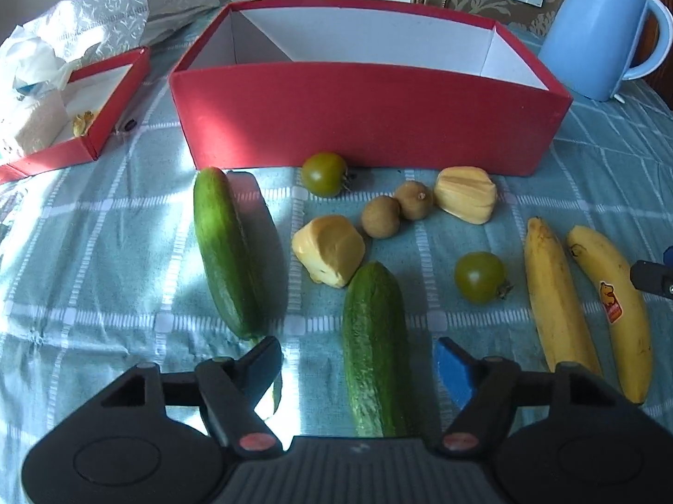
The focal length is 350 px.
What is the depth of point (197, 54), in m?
0.22
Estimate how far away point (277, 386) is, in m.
0.19
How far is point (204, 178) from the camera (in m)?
0.23
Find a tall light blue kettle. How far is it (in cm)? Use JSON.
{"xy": [591, 43], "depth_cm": 36.7}
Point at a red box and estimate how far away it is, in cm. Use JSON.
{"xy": [284, 80], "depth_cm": 20.2}
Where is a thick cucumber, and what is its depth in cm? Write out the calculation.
Position in the image: (374, 327)
Edge pixels: (343, 354), (408, 347)
Apparent span = √((408 − 343)² + (354 − 347)²) = 65 px
Real span ≈ 3.5 cm
Depth = focal length × real span / apparent span = 350 × 3.5 / 65 = 18.8 cm
